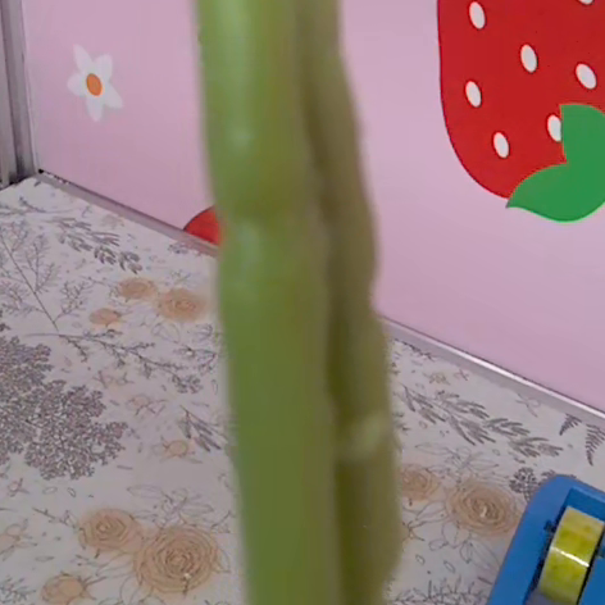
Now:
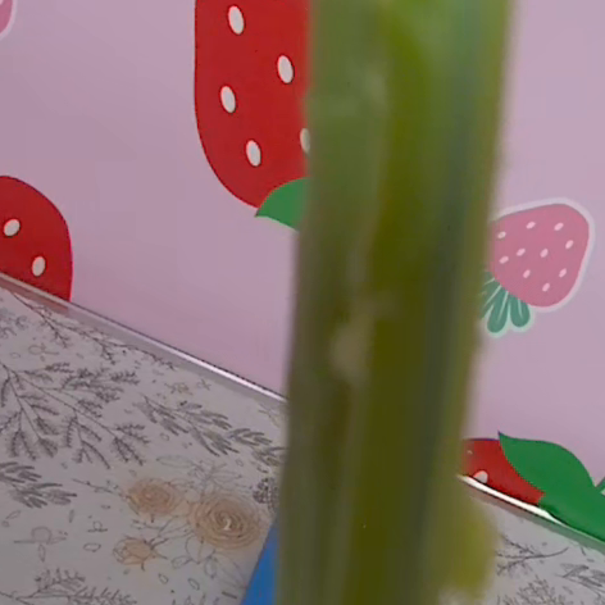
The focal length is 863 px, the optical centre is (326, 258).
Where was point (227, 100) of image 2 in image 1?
[472, 95]
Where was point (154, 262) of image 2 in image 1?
[412, 256]
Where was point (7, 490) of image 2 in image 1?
hidden
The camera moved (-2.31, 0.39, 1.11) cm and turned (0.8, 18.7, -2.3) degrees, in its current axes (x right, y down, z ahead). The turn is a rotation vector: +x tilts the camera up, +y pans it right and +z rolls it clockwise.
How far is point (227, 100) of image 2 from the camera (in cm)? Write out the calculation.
Match in image 1: (472, 95)
Lens distortion: small, but non-square pixels can throw off triangulation
Depth by eye ≈ 56.4 cm
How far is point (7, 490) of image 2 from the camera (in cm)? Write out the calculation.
Match in image 1: hidden, so can't triangulate
Depth by eye ≈ 46.1 cm
